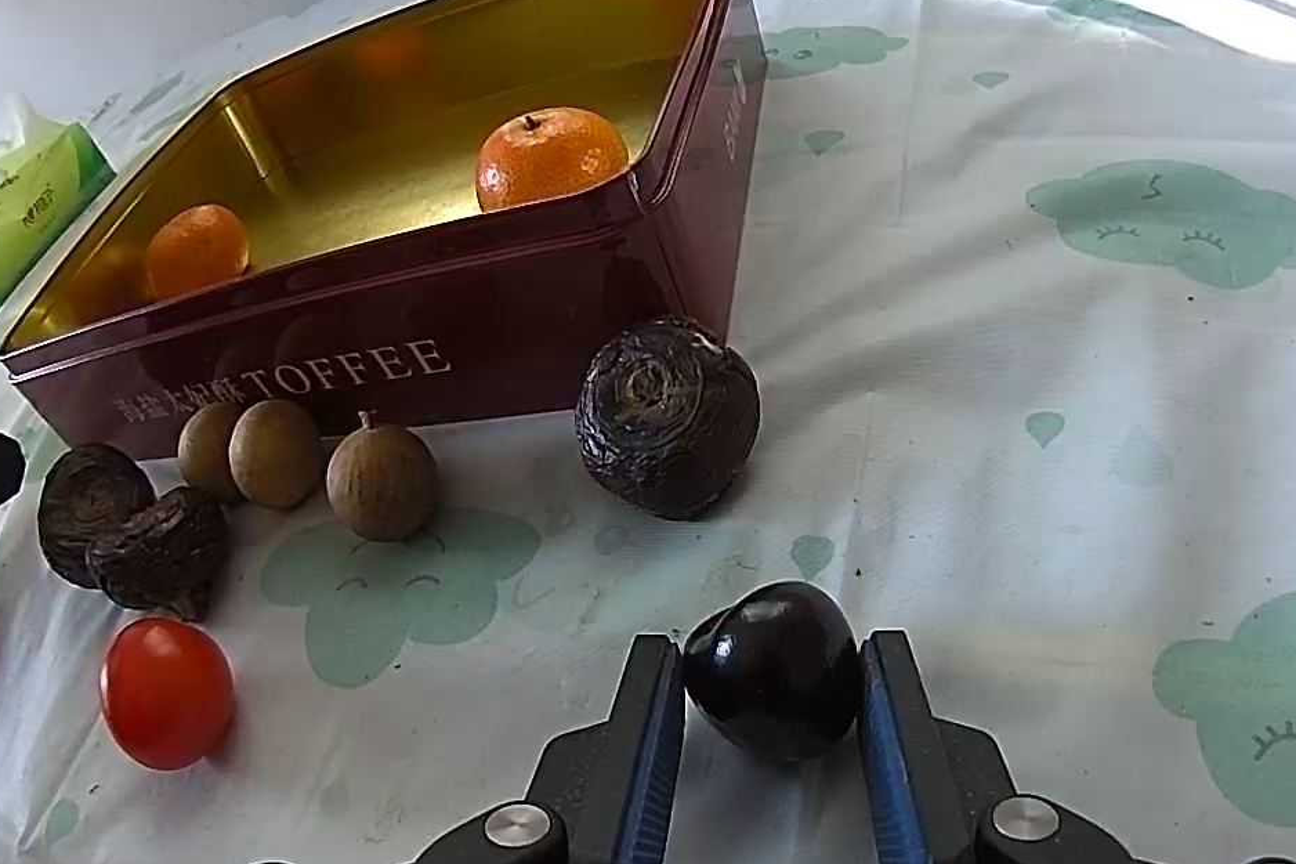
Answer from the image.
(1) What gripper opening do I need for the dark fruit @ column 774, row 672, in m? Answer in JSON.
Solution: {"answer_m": 0.023}
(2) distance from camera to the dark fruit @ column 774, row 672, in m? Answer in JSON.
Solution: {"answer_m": 0.108}
